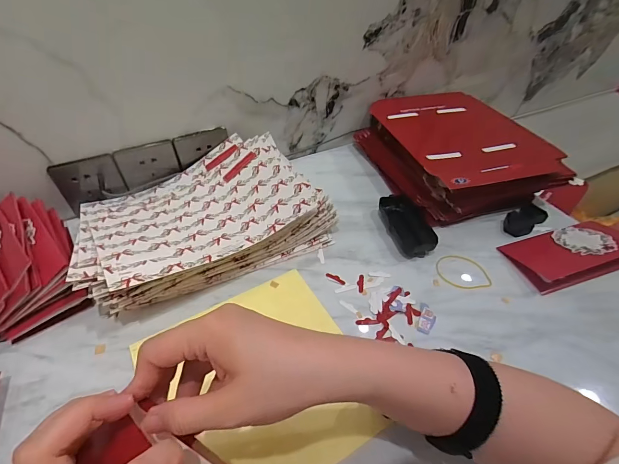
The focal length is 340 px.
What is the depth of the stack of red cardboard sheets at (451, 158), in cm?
58.5
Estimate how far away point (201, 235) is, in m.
0.430
